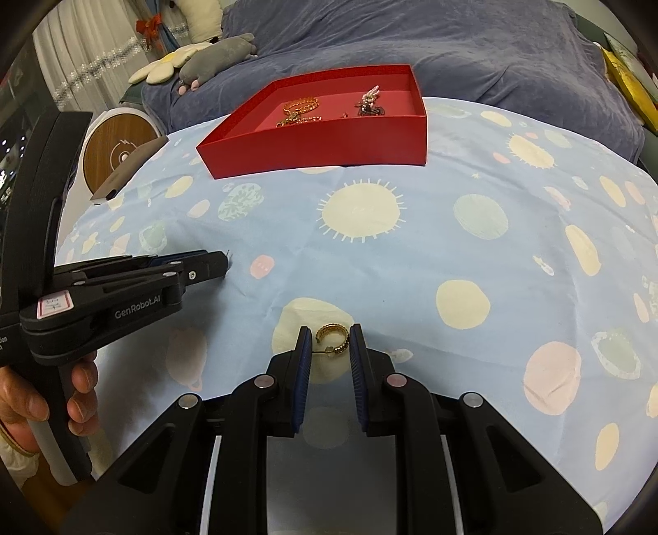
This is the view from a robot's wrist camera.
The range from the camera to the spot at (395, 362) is 125 millimetres.
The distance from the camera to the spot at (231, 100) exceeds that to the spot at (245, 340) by 641 millimetres.
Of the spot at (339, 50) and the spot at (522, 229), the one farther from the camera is the spot at (339, 50).
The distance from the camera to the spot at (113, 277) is 84 millimetres.
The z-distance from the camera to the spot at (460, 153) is 209 millimetres.
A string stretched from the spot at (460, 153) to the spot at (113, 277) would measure 286 millimetres.
